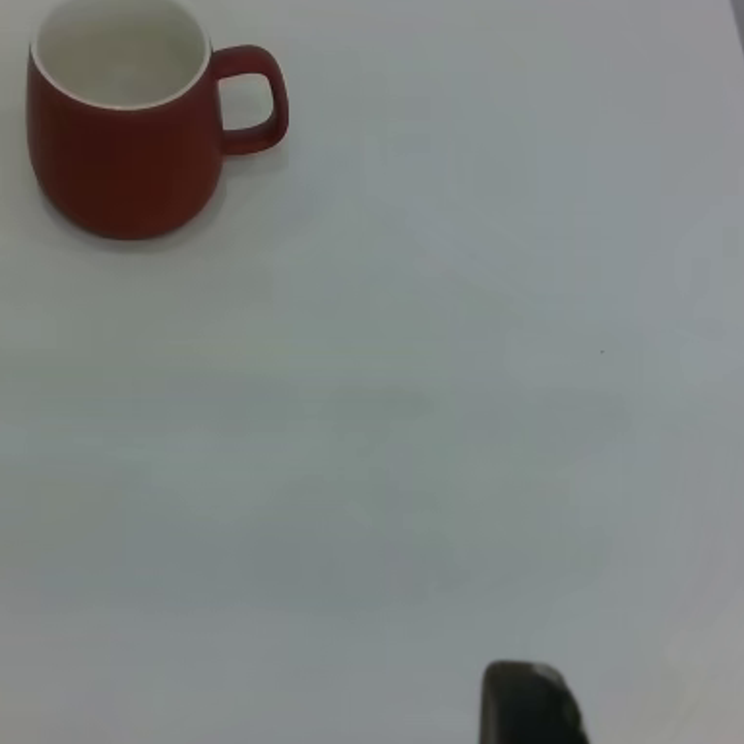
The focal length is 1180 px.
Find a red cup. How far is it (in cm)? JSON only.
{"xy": [126, 119], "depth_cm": 52.3}
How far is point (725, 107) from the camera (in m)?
0.667
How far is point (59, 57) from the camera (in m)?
0.570
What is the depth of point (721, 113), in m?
0.665
